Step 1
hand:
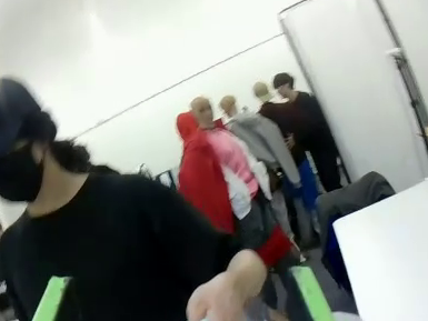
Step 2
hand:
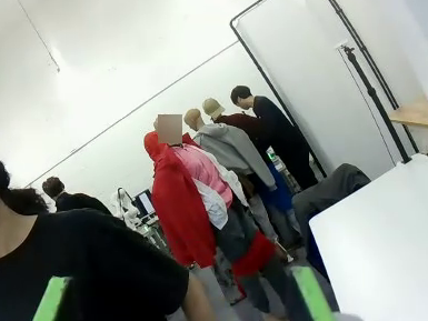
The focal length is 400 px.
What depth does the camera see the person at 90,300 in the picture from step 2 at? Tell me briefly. 0.72 m from the camera.
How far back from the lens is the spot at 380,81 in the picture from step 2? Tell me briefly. Close to 3.48 m.
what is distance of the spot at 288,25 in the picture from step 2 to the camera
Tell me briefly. Looks like 3.59 m.
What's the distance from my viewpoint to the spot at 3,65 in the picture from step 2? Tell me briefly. Looks like 5.92 m.
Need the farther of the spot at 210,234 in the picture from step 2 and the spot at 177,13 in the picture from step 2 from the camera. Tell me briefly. The spot at 177,13 in the picture from step 2 lies farther out.
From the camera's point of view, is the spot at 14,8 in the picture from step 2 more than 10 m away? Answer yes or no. No.
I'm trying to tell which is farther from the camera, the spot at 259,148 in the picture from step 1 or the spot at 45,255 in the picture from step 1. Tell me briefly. The spot at 259,148 in the picture from step 1 is the farther one.
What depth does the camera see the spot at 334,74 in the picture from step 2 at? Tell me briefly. Looks like 3.59 m.
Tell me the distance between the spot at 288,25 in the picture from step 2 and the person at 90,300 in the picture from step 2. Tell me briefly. That's roughly 3.39 m.
